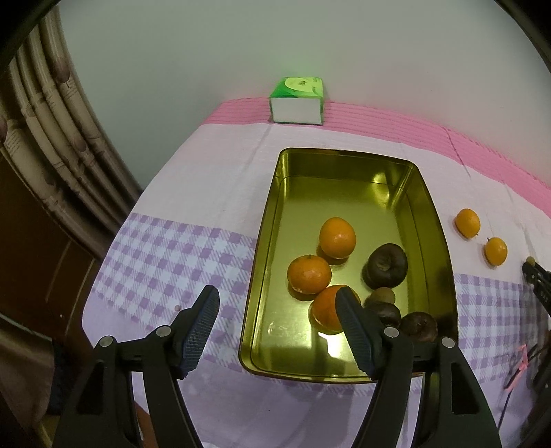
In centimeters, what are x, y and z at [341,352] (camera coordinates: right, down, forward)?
(5.7, 10.4, 15.8)

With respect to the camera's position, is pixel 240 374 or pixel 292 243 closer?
pixel 240 374

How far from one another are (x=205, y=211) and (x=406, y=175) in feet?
0.861

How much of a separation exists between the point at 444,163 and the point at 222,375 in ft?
1.491

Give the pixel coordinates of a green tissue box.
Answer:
[297,101]

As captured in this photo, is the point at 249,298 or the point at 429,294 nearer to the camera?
the point at 249,298

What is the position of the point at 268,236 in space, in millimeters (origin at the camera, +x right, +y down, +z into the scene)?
(-8, 3, 206)

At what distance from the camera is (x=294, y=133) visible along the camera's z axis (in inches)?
13.41

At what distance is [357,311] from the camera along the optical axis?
3.44 inches

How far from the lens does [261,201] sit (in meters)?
0.258

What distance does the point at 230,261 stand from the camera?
0.709ft

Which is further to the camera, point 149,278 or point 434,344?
point 149,278

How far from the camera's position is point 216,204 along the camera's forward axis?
0.261 metres

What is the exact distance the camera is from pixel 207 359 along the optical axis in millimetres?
163

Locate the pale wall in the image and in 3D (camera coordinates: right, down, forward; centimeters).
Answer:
(276,52), at (-0.1, -39.5, 33.6)

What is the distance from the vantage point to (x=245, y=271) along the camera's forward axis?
0.688ft

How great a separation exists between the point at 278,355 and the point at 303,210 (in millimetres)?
158

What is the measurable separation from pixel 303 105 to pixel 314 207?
0.212m

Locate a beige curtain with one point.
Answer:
(45, 114)

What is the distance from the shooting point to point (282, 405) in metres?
0.136
